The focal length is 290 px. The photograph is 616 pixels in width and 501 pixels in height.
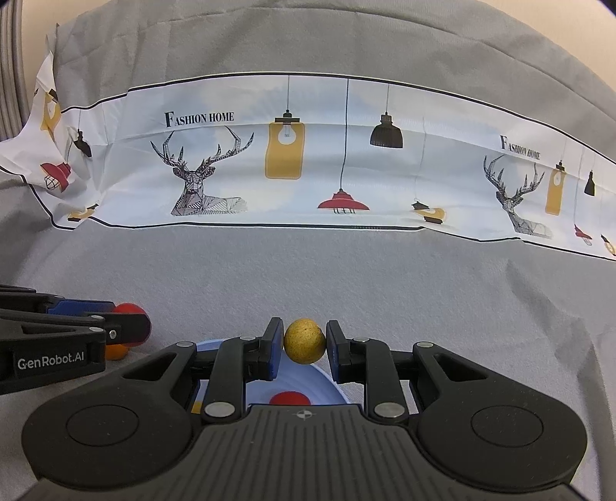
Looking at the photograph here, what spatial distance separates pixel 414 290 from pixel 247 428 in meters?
0.317

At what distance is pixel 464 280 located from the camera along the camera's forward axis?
342 mm

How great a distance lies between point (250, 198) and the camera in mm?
461

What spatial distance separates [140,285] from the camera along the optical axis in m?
0.317

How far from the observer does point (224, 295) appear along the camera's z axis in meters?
0.318

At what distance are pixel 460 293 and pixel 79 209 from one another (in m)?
0.661

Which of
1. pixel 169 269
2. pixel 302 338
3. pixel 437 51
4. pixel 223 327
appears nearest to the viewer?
pixel 302 338

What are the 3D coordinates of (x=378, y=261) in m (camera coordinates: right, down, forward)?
(0.095, 0.004, 0.364)

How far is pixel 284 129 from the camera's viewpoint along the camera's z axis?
0.454 metres

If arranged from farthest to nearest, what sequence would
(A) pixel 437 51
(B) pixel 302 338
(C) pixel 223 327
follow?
(A) pixel 437 51 → (C) pixel 223 327 → (B) pixel 302 338

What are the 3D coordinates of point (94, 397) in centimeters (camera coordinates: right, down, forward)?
(-5.0, 3.3, 4.9)

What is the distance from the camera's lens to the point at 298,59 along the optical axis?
1.298ft

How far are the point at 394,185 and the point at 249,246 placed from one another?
0.278 meters

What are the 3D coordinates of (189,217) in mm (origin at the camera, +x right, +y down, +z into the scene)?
(-180, -65, 420)

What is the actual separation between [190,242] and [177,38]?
0.365m

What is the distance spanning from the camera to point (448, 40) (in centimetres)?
35.5

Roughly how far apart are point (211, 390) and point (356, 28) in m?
0.523

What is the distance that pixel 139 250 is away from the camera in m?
0.362

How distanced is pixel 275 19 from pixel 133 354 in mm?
523

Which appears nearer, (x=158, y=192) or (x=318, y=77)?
(x=318, y=77)

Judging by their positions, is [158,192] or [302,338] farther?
[158,192]

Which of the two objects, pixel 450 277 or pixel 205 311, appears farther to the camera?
pixel 450 277

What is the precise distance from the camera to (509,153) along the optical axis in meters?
0.441
